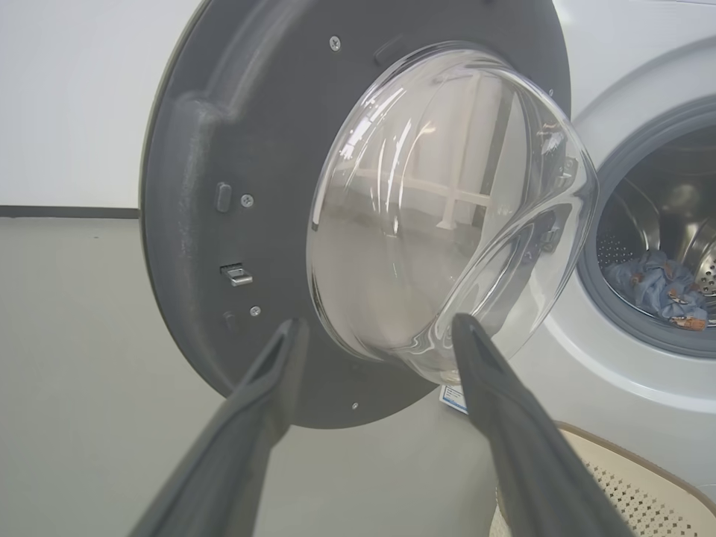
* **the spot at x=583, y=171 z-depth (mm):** 320
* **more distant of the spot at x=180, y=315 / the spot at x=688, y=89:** spot at x=688, y=89
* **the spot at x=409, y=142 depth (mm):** 259
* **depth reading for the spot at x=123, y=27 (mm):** 1279
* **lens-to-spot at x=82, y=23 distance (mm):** 1257
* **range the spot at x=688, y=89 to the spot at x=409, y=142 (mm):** 393
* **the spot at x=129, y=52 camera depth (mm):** 1311
